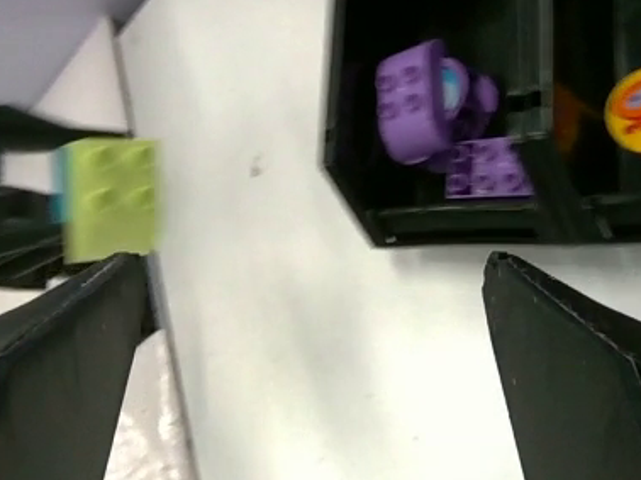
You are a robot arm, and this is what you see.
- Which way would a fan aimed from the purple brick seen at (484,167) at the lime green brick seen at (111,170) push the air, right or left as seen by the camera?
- Left
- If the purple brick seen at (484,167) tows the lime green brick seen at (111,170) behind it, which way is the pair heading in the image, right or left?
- Right
